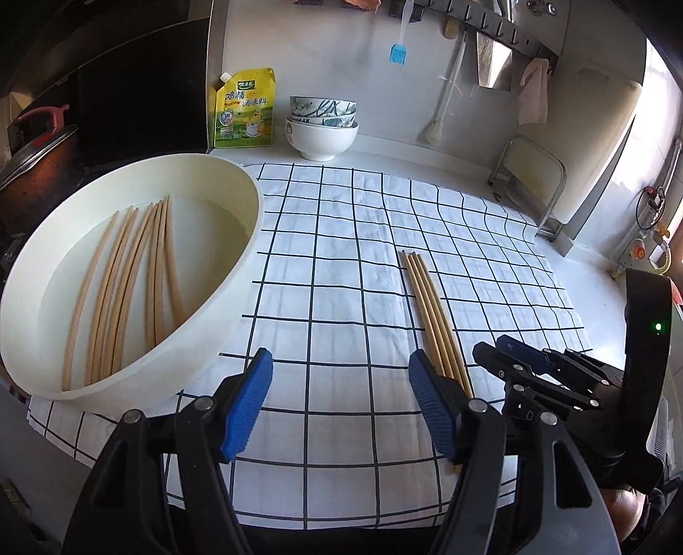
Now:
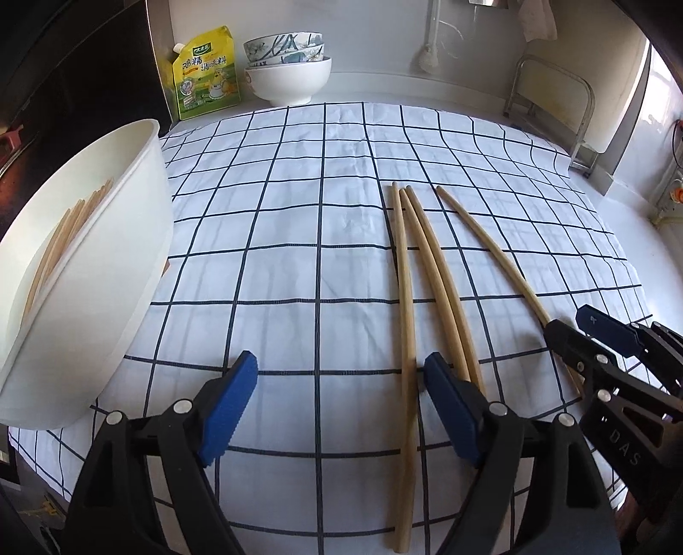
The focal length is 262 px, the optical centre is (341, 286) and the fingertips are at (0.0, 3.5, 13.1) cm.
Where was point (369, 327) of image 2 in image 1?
[397, 343]
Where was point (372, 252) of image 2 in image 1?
[394, 297]
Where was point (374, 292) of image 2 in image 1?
[398, 322]
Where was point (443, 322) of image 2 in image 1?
[429, 342]
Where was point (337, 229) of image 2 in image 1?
[372, 280]
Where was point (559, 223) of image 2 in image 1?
[518, 282]
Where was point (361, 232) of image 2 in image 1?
[387, 284]
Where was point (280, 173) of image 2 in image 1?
[324, 229]
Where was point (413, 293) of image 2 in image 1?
[418, 324]
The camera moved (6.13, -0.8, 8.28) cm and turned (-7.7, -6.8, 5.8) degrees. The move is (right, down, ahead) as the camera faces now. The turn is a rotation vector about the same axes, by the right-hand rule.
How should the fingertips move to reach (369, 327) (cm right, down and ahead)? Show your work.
Match in image 1: (397, 343)
Lens distortion: small
Corrected for the turn = (397, 343) rotated by (7.7, 6.8, -5.8) degrees = (433, 301)
Disparity in x = 433 - 369 = 64 px
Pixels from centre = 433 - 341 = 92 px
Depth = (focal length * move right - pixels from centre * move ahead) / disparity = (262 * 6.13 - 92 * 8.28) / 64 = (1606.06 - 761.76) / 64 = 844.3 / 64 = 13.2 cm
Right of the camera = (x - centre x) * depth / focal length = (369 - 341) * 13.2 / 262 = 1.4 cm
Down from the camera = (y - centre y) * depth / focal length = (327 - 286) * 13.2 / 262 = 2.1 cm
Offset = (right, down, depth) - fingertips = (1.4, 2.1, 13.2) - (0.0, 3.5, 13.1) = (1.4, -1.4, 0.1) cm
Between the fingers? maybe
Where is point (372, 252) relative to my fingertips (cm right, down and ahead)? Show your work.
Match in image 1: (394, 297)
Lens distortion: small
Corrected for the turn = (394, 297) rotated by (7.7, 6.8, -5.8) degrees = (427, 254)
Disparity in x = 427 - 372 = 55 px
Pixels from centre = 427 - 341 = 86 px
Depth = (focal length * move right - pixels from centre * move ahead) / disparity = (262 * 6.13 - 86 * 8.28) / 55 = (1606.06 - 712.08) / 55 = 893.98 / 55 = 16.3 cm
Right of the camera = (x - centre x) * depth / focal length = (372 - 341) * 16.3 / 262 = 1.9 cm
Down from the camera = (y - centre y) * depth / focal length = (252 - 286) * 16.3 / 262 = -2.1 cm
Offset = (right, down, depth) - fingertips = (1.9, -2.1, 16.3) - (0.0, 3.5, 13.1) = (1.9, -5.6, 3.2) cm
Between the fingers? no
